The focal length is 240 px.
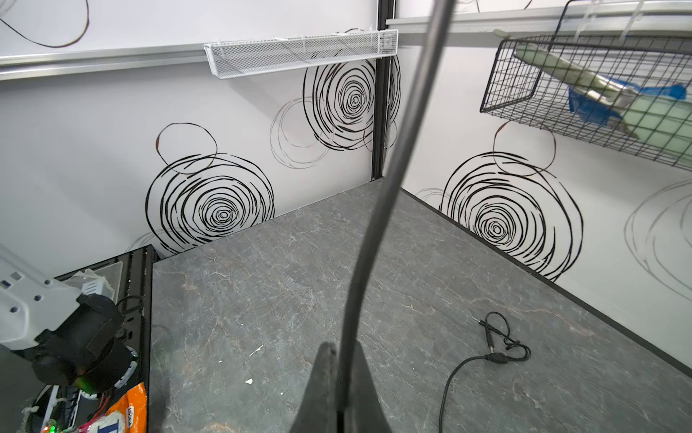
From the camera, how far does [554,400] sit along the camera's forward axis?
13.49 inches

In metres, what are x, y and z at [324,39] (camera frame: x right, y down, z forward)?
(-0.031, -0.386, 0.567)

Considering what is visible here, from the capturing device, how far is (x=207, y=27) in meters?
0.49

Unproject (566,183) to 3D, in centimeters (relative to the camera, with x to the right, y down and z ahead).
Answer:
(43.8, -5.7, 46.4)

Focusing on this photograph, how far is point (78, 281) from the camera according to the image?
1.735 feet

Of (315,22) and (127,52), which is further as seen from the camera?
(315,22)

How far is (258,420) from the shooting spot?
337 mm

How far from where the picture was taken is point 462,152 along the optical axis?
0.63m

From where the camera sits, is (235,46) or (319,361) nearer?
(319,361)

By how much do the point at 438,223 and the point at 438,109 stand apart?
0.29m

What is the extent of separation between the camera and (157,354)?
412 millimetres

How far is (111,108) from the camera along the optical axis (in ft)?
1.56

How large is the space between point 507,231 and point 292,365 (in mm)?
553

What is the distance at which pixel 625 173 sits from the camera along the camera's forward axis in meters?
0.39

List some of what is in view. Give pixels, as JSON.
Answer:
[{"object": "cable", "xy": [378, 209]}]

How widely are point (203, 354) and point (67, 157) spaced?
0.45 meters

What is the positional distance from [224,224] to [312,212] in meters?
0.26

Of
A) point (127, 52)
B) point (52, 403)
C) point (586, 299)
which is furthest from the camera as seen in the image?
point (586, 299)
